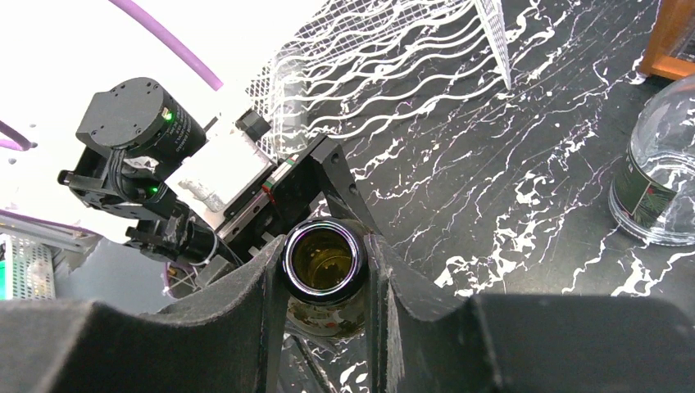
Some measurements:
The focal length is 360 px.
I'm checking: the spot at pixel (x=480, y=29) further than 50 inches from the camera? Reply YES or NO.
NO
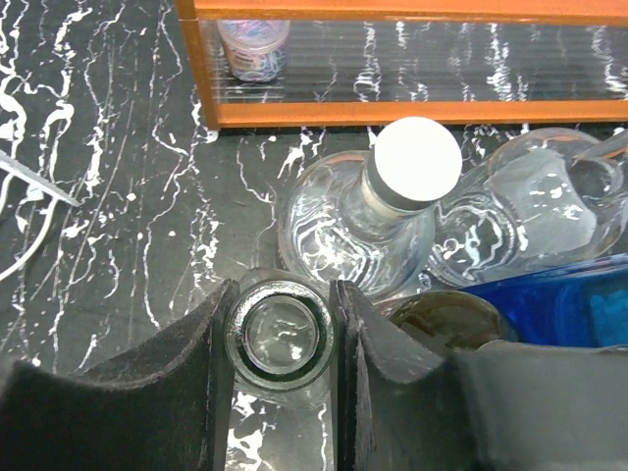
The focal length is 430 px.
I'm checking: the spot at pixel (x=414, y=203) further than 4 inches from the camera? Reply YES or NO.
YES
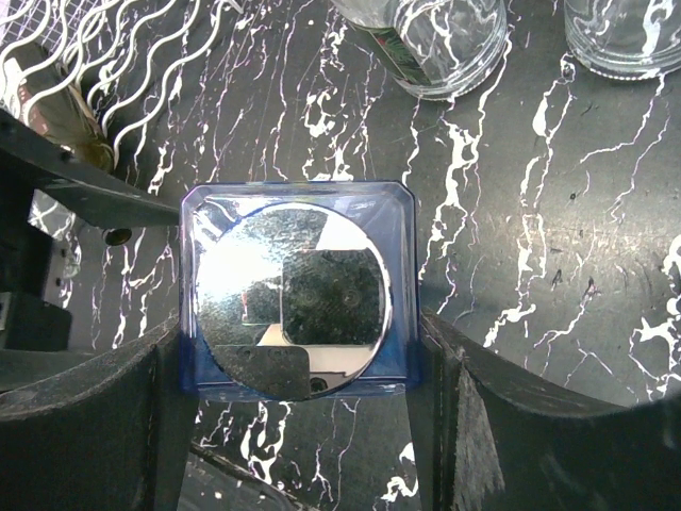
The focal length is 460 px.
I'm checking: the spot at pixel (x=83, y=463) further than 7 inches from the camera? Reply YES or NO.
NO
